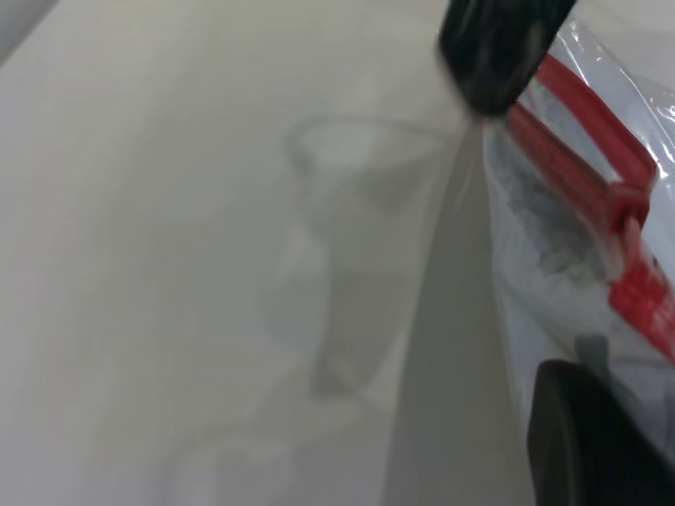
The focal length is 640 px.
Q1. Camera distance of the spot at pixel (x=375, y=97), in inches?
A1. 11.6

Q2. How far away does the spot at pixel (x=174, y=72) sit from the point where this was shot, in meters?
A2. 0.296

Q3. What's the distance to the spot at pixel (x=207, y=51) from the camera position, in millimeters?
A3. 306

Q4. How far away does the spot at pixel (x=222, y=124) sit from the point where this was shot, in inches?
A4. 10.9

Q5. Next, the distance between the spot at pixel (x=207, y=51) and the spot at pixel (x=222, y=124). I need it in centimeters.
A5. 5.1

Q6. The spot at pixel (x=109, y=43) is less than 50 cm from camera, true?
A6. yes

